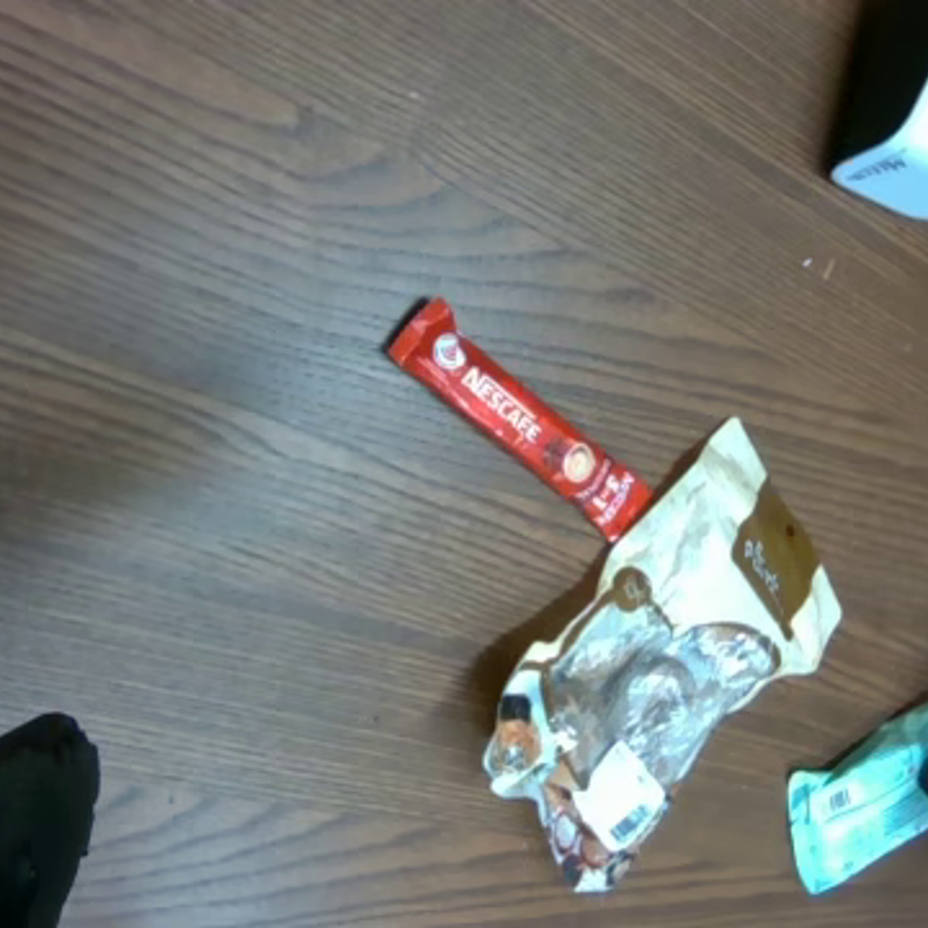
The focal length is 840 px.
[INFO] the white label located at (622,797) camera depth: 41.7 cm
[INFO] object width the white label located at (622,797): 3.9 cm
